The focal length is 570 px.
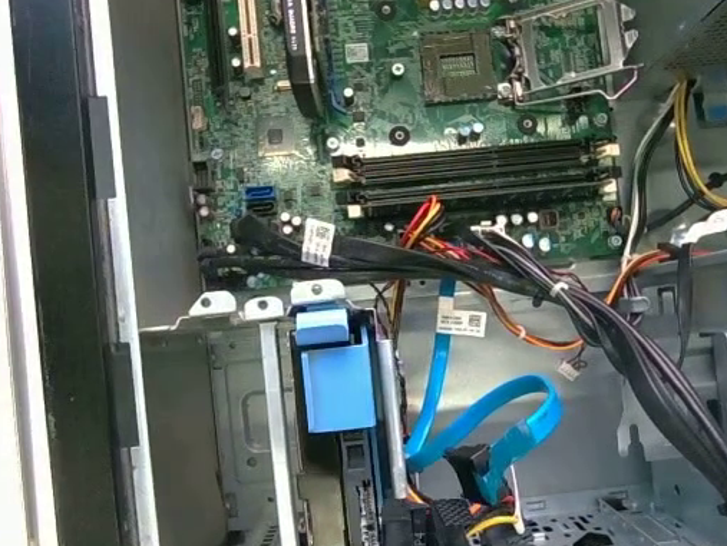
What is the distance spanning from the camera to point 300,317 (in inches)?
7.17

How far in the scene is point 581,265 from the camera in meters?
0.33

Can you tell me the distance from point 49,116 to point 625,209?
0.965ft

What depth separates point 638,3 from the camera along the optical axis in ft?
1.00

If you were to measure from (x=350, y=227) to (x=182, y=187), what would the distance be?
93 millimetres

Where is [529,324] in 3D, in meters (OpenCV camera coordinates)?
(0.099, 0.031, 0.334)

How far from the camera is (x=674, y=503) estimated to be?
11.68 inches

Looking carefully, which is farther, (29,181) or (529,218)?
(529,218)

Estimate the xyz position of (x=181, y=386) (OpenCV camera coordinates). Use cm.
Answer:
(-8.9, 5.6, 27.9)

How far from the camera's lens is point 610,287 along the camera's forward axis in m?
0.33

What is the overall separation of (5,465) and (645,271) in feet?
1.27

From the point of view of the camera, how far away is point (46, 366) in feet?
0.55

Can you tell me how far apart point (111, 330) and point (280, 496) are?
0.07 meters

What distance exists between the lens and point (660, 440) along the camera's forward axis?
0.903 ft

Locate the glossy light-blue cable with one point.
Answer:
(518, 437)

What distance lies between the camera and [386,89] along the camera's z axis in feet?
1.11

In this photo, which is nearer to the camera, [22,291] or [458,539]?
[458,539]

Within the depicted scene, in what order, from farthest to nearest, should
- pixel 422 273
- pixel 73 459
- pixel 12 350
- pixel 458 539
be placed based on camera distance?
pixel 12 350
pixel 422 273
pixel 73 459
pixel 458 539
